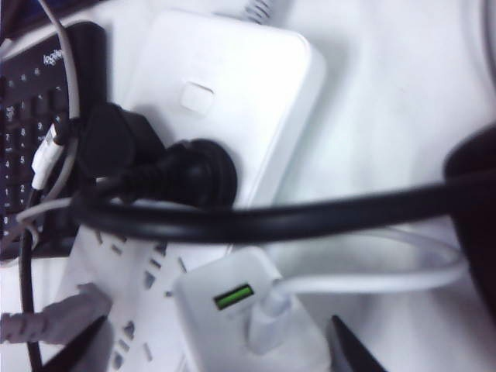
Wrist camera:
With 3 cm more along my pointing direction, would I still be short of the socket at (128,274)? yes
Gripper aimed at the socket at (128,274), within 3 cm? no
Shift the hand to face the charger at (241,318): how much over and up or down? 0.6 cm to the right, 0.1 cm up
